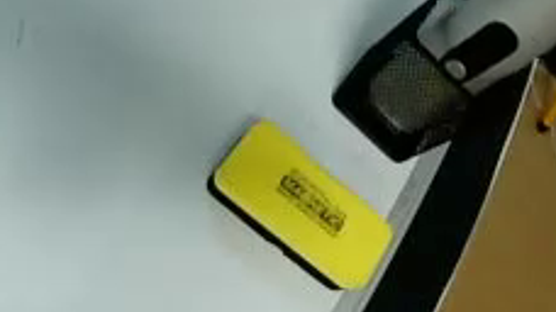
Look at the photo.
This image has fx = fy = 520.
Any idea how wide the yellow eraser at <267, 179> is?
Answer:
53 mm.
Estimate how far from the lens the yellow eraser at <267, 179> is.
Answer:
290 mm.
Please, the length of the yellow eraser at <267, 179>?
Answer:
110 mm.
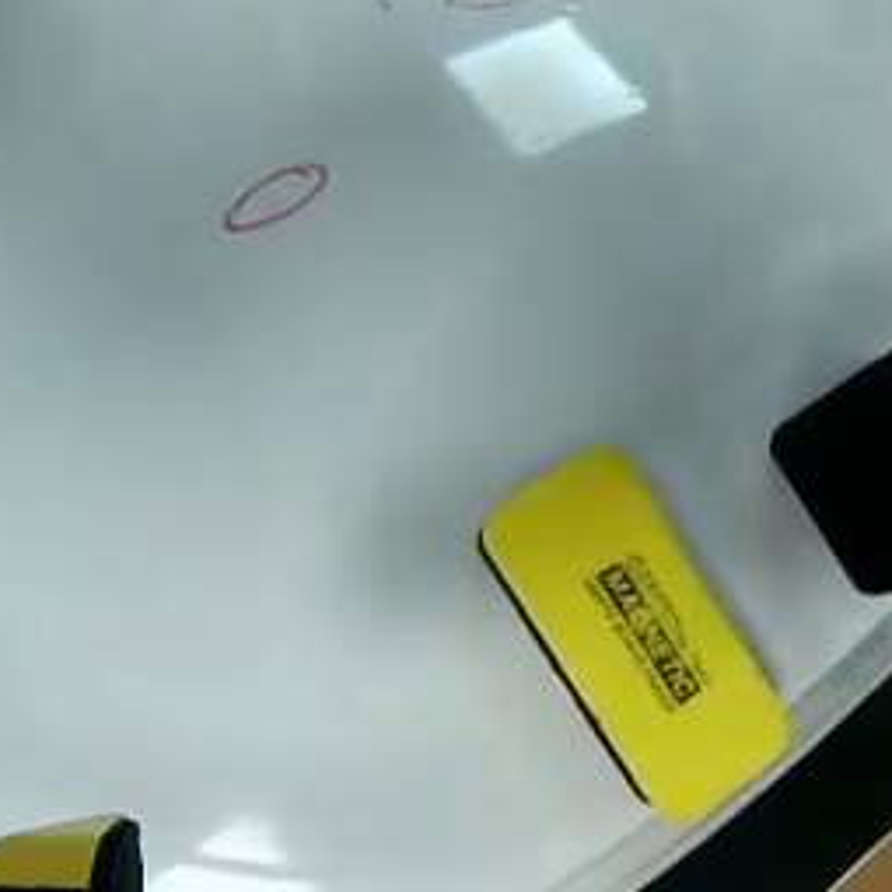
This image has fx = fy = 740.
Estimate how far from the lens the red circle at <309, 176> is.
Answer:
245 mm.
